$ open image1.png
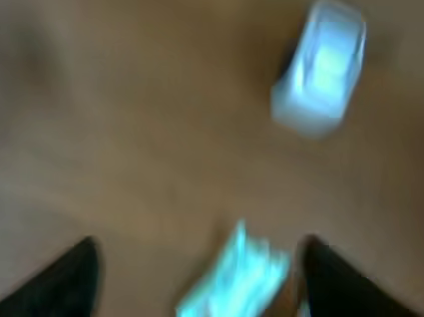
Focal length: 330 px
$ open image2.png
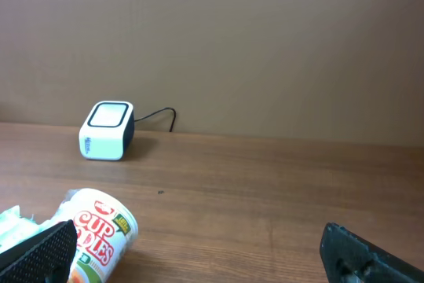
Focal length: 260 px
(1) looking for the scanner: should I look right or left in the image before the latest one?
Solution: right
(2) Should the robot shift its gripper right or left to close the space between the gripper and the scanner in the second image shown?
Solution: left
